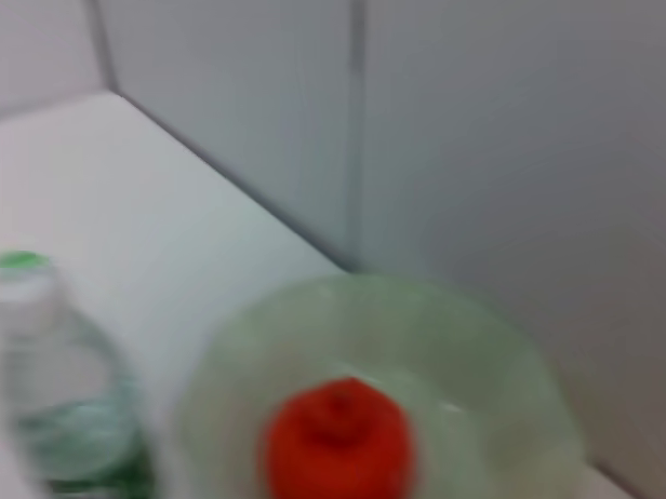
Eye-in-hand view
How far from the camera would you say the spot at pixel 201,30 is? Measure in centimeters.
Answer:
54.4 cm
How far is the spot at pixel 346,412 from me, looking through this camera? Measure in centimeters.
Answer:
33.8 cm
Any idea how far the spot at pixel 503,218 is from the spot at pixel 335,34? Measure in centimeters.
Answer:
16.1 cm
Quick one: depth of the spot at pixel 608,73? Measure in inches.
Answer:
11.6 in
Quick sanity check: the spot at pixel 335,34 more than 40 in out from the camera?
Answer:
no
